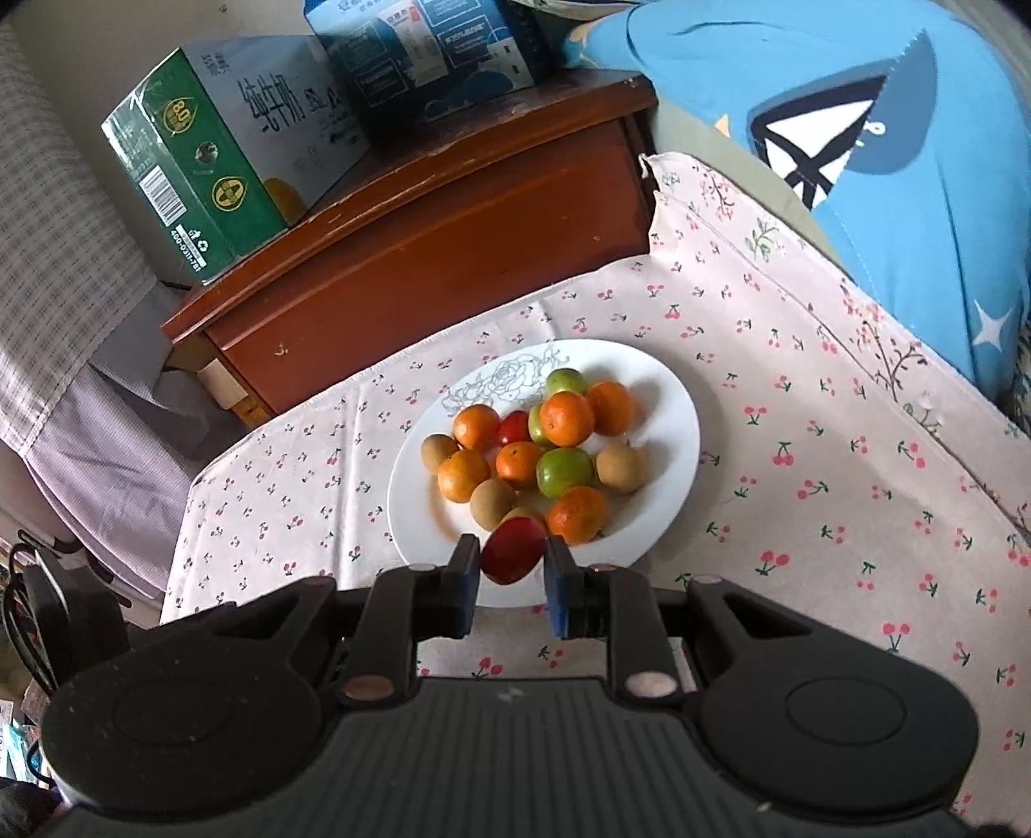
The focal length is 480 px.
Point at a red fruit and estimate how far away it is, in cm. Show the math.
Position in the image: (514, 550)
Edge pixels: (494, 532), (534, 567)
Size in the image = √((534 - 494)² + (567 - 532)²) = 53 px
True size ≈ 1.6 cm
Depth = focal length · true size / size in the image = 480 · 1.6 / 53 = 14.5 cm
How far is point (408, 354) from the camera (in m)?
0.45
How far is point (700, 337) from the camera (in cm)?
32.6
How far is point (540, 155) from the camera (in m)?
0.34
